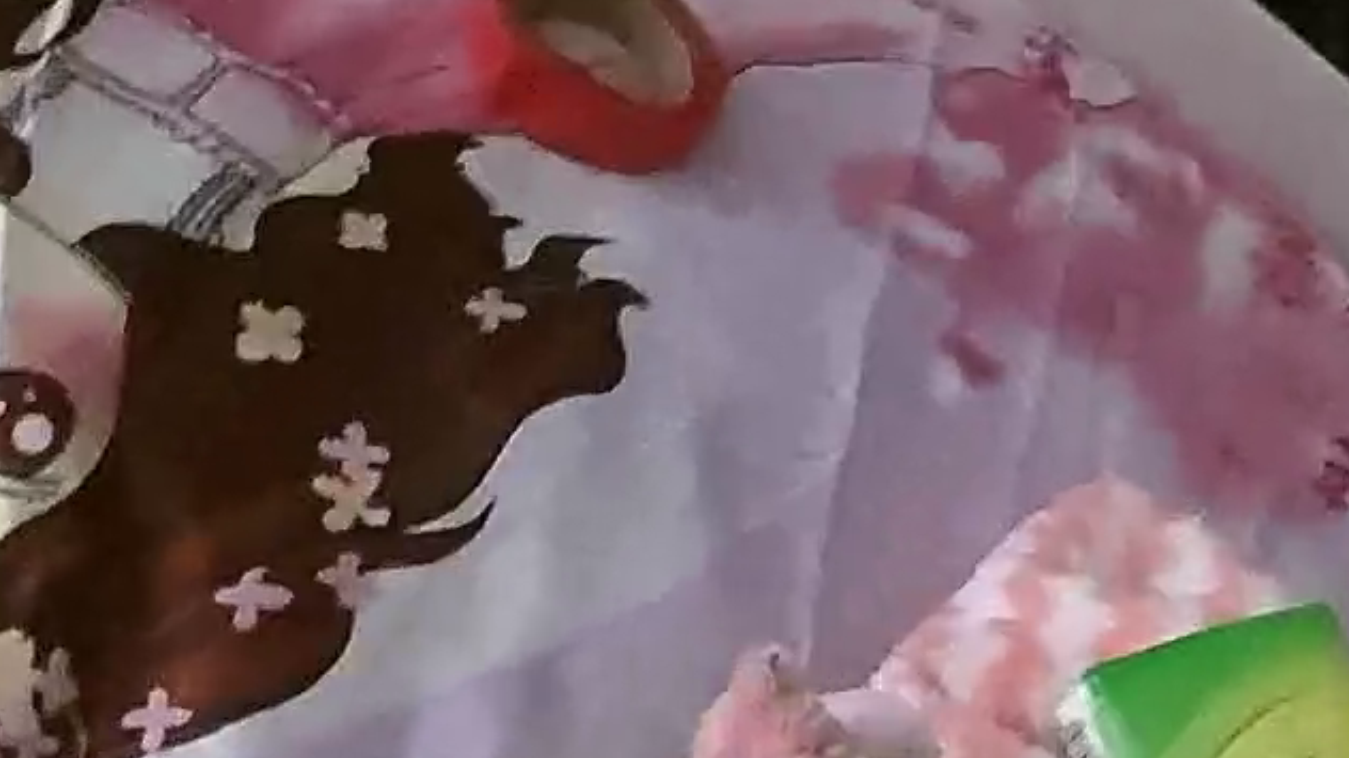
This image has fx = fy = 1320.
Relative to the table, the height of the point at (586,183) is 0.0cm.
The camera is 18.8cm above the table.
